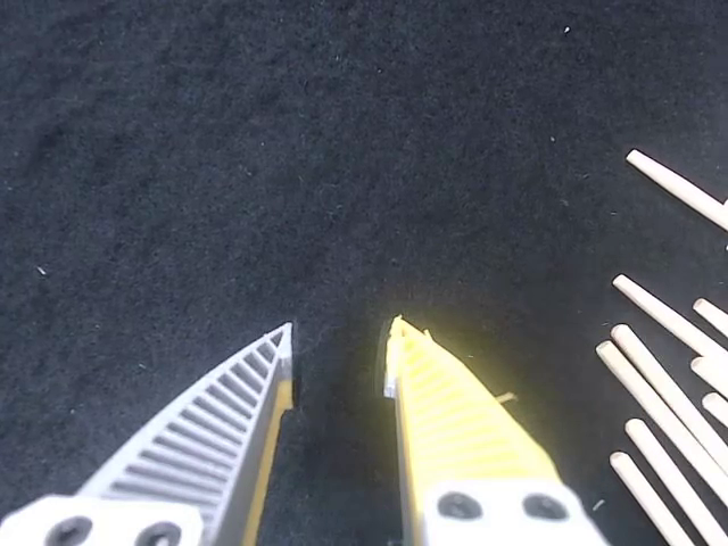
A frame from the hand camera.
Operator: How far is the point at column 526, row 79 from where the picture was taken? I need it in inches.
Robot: 7.0 in.
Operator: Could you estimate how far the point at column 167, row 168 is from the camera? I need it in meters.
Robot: 0.160 m.
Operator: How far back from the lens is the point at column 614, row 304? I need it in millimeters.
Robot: 166 mm.
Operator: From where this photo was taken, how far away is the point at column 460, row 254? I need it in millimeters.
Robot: 164 mm.
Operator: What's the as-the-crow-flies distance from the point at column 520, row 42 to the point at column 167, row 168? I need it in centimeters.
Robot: 12.6 cm.
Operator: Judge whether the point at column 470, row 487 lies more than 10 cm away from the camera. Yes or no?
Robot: No.
